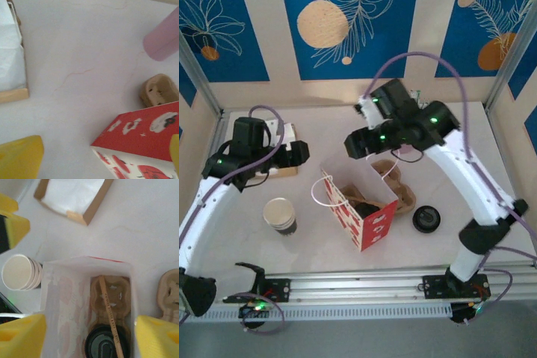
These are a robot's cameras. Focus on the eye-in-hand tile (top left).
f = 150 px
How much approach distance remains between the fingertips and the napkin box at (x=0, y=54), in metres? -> 0.234 metres
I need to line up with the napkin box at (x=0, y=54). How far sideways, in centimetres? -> 21.4 centimetres left
